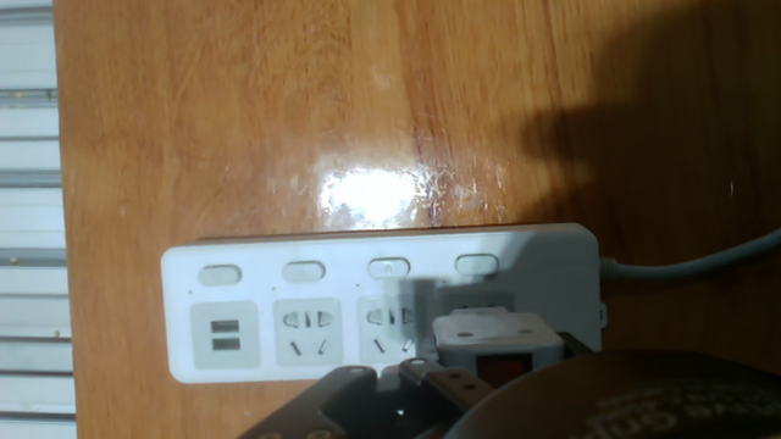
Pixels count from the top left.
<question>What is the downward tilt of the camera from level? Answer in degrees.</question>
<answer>83</answer>
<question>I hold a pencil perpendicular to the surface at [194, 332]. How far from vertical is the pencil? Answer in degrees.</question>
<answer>1</answer>
